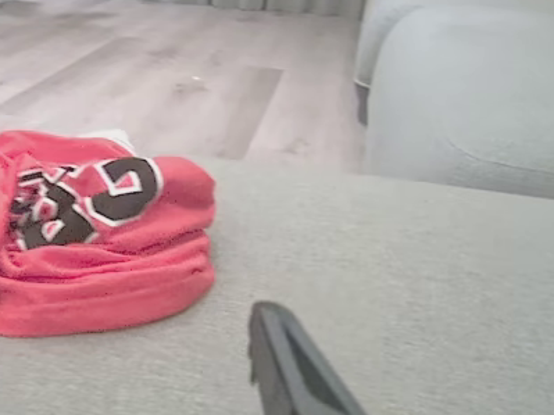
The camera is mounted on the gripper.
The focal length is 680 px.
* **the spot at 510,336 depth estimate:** 36 cm
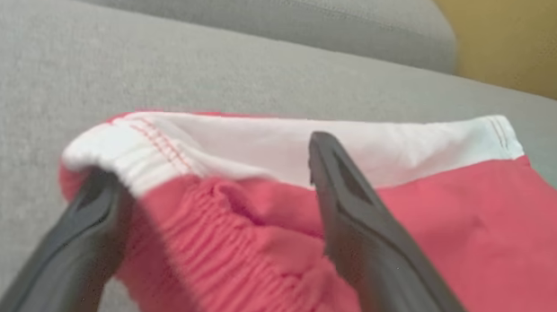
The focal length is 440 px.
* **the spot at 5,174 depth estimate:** 15 cm
